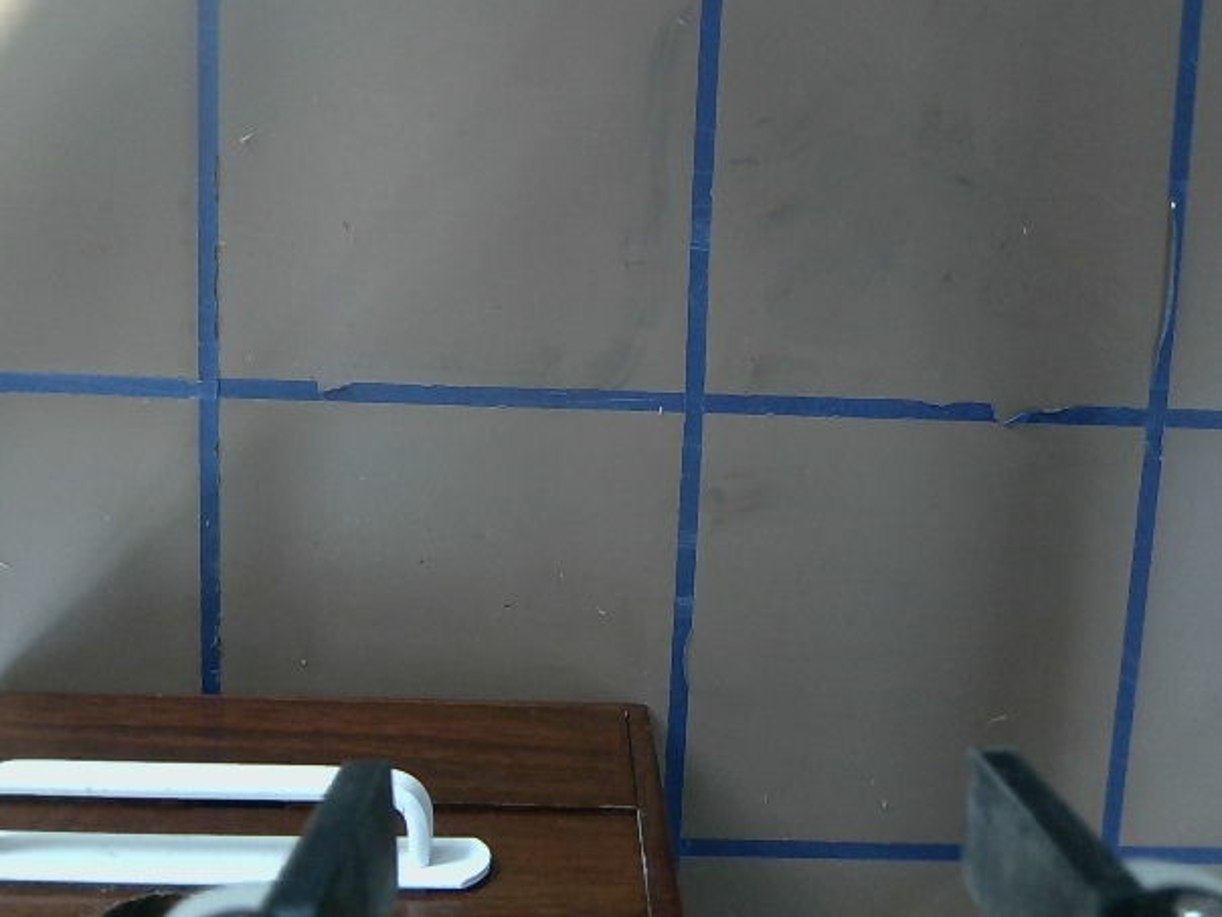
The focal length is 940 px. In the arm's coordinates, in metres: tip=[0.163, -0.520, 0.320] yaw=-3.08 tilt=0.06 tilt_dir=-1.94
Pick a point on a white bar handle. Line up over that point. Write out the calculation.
White bar handle: pixel (21, 776)
Spot straight below the gripper: (618, 516)
Gap right in the image ≈ -0.212 m
Gap up in the image ≈ -0.063 m
Image right, in the arm's axes = (cos(yaw), sin(yaw)) = (cos(-3.08), sin(-3.08)) = (-0.998, -0.062)
Image up, in the arm's axes = (-sin(yaw), cos(yaw)) = (0.062, -0.998)
Move = gap right × image right + gap up × image up = -0.212 × (-0.998, -0.062) + (-0.063) × (0.062, -0.998) = (0.208, 0.076) m
Goal = tip + move = (0.163, -0.520) + (0.208, 0.076) = (0.371, -0.444) m
Distance to move = √(0.208² + 0.076²) = 0.221 m
Lined up before moving (within 0.02 m)? 0.221 ≥ 0.02, so no
